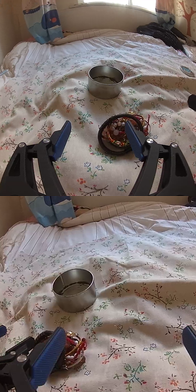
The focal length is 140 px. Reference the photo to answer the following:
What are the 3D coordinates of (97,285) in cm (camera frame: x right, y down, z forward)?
(-0.1, -2.1, 35.9)

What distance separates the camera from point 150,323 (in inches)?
8.72

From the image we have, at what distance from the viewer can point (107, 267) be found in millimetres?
370

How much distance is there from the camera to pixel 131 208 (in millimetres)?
793

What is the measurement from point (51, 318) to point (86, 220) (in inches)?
31.00

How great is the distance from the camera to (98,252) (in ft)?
1.618

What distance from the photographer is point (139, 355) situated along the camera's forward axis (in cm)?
17.9

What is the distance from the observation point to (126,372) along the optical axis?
165 millimetres

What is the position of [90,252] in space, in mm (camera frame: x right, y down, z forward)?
(-32, -154, 514)

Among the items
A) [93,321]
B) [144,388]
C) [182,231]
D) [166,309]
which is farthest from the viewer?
[182,231]

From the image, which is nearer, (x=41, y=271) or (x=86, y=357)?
(x=86, y=357)

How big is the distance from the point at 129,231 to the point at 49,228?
568mm

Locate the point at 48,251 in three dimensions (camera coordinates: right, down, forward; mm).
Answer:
(-259, -211, 674)

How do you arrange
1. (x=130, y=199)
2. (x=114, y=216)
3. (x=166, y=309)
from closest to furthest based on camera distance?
(x=166, y=309)
(x=114, y=216)
(x=130, y=199)

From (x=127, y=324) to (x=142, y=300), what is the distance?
0.194 ft

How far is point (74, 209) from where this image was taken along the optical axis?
3.223 ft

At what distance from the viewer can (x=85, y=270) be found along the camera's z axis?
1.129ft

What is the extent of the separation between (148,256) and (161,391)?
34.4 cm

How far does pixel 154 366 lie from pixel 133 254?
315 mm

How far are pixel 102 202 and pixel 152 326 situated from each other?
1.077m

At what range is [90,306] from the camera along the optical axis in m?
0.317

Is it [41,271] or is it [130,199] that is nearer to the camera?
[41,271]

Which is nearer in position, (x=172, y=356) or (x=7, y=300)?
(x=172, y=356)
